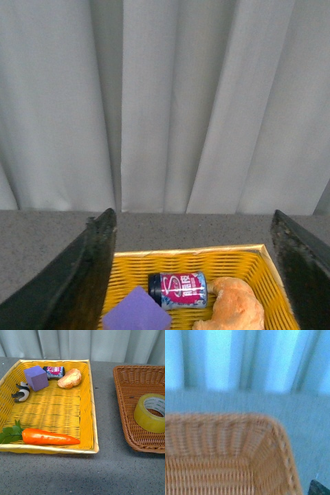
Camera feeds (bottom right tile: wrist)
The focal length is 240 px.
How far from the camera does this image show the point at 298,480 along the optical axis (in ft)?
0.848

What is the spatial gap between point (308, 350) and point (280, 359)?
61 mm

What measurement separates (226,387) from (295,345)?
0.143m

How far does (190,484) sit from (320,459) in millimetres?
215

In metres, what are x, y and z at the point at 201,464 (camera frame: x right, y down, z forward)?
(-0.067, 0.077, 0.339)

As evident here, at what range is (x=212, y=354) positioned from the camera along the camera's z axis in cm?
43.5

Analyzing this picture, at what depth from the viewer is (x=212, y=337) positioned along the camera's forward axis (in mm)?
417

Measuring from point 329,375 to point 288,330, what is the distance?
0.121 meters

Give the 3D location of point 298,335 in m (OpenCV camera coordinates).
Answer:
(0.086, -0.131, 0.436)

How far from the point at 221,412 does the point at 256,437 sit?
0.490ft

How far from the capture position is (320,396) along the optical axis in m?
0.507

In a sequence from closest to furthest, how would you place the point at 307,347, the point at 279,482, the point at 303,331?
the point at 279,482, the point at 303,331, the point at 307,347

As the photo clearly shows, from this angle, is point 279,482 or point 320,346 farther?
point 320,346

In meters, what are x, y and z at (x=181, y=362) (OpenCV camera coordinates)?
(-0.123, -0.094, 0.440)

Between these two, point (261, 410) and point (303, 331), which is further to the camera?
point (261, 410)

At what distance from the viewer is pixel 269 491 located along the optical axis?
0.289 m

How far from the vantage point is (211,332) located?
16.23 inches

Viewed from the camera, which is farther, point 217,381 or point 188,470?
point 217,381

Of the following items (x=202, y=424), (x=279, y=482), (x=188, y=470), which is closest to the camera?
(x=279, y=482)

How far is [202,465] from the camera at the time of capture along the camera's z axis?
0.338 metres

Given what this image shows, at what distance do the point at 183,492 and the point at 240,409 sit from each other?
0.725 feet

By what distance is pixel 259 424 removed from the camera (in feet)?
1.046

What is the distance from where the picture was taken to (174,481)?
31.5 centimetres
